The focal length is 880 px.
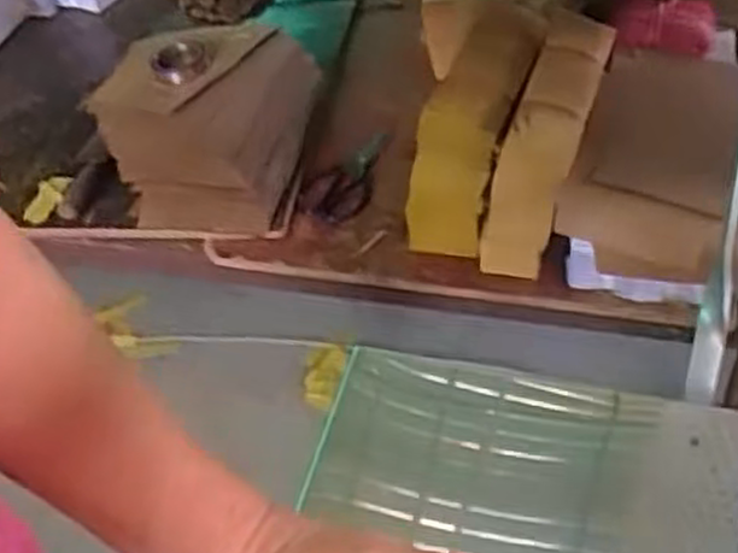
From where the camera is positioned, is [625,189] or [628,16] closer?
[625,189]

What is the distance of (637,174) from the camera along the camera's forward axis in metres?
0.925

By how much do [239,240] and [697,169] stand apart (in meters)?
0.583

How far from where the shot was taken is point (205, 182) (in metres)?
1.138

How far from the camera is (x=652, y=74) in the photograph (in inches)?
41.62

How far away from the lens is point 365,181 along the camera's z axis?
1236 mm

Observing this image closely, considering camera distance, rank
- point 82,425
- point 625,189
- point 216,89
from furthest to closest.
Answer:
point 216,89 → point 625,189 → point 82,425

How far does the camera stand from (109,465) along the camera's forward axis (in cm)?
38.0

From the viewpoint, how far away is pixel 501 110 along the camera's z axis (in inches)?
38.70

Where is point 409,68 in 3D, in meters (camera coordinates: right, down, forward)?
(0.064, -0.319, 1.334)

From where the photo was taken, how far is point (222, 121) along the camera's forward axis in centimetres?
117.6

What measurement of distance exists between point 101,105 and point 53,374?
0.913m

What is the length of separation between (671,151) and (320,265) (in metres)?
0.459

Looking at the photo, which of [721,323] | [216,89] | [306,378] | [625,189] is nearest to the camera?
[721,323]

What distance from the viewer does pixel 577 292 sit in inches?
41.72

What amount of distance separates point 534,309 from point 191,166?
462 mm

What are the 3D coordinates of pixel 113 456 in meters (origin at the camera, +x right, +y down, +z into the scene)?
(-0.099, 0.071, 0.379)

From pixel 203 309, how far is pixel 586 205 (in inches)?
30.94

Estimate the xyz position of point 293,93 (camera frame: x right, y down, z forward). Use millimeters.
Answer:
(-98, -249, 1211)

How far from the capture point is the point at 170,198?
116.2 cm

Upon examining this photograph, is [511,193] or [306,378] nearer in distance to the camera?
[511,193]

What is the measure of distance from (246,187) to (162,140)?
0.415 feet
